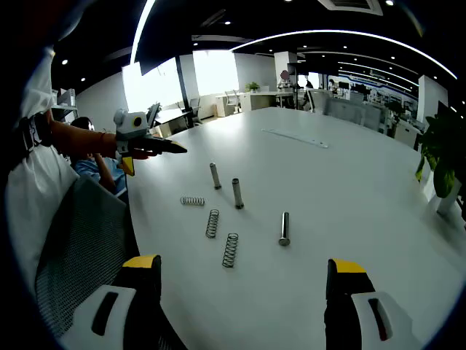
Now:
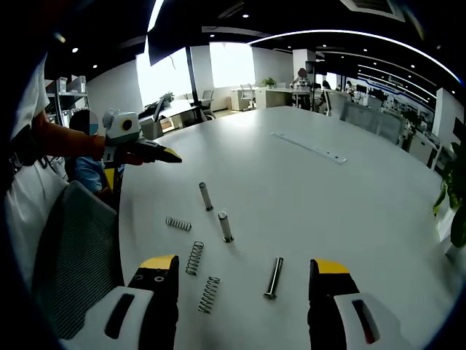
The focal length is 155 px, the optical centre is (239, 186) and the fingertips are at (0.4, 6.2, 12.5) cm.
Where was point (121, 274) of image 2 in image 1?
[136, 252]
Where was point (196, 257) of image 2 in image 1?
[213, 223]
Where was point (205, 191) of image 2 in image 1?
[215, 170]
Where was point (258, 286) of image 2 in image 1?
[272, 236]
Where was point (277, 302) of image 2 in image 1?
[291, 246]
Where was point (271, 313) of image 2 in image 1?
[287, 255]
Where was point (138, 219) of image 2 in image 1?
[148, 206]
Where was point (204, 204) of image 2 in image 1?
[214, 183]
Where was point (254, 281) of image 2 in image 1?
[267, 233]
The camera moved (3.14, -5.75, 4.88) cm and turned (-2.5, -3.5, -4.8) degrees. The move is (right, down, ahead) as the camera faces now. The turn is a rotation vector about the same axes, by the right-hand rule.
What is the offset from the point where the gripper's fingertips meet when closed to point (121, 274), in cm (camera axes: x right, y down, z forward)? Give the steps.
In image 1: (136, 252)
Lens distortion: too large to triangulate
Depth ≈ 19.2 cm
Right of the camera ≈ -22.5 cm
Down from the camera ≈ 16.7 cm
Offset = (right, down, depth) − fingertips = (-22.5, 16.7, 19.2) − (0.4, 6.2, 12.5) = (-22.9, 10.5, 6.7) cm
Between the fingers? no
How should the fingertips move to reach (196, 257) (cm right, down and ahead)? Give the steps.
In image 1: (213, 223)
Lens distortion: too large to triangulate
Depth ≈ 20.9 cm
Right of the camera ≈ -6.5 cm
Down from the camera ≈ 10.6 cm
Offset = (right, down, depth) − fingertips = (-6.5, 10.6, 20.9) − (0.4, 6.2, 12.5) = (-6.9, 4.4, 8.4) cm
Between the fingers? no
